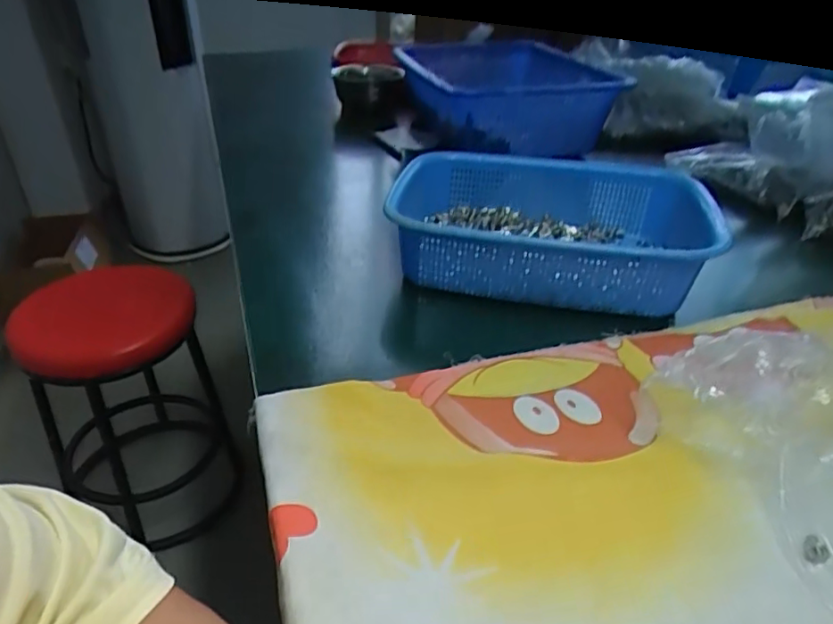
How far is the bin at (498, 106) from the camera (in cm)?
79.4
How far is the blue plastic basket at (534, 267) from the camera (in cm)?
56.0
